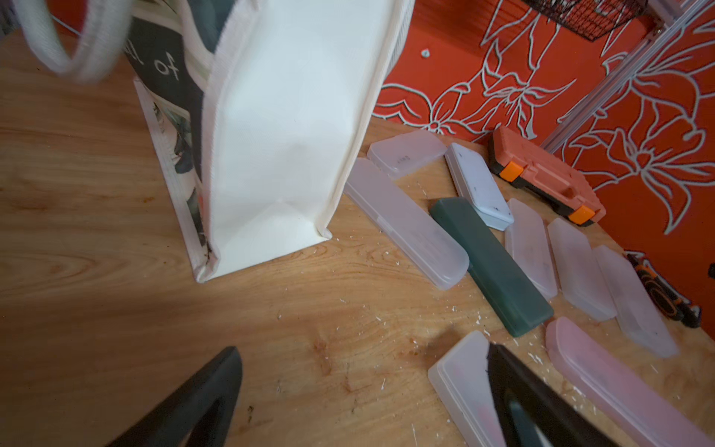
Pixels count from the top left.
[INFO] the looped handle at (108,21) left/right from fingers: 14.7 cm left
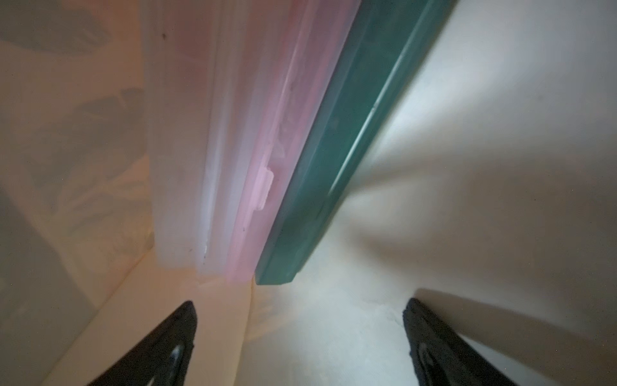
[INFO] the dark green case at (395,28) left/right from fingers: 2.9 cm right
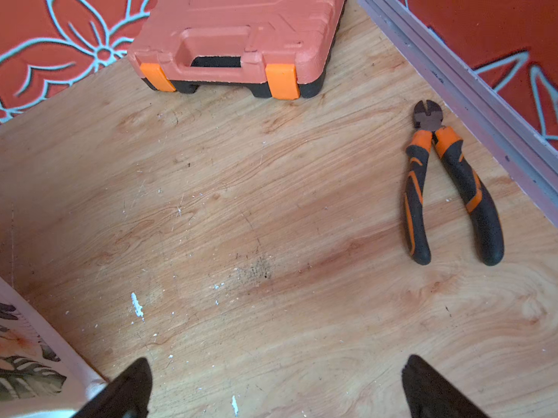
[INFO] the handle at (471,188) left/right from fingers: 16.0 cm right
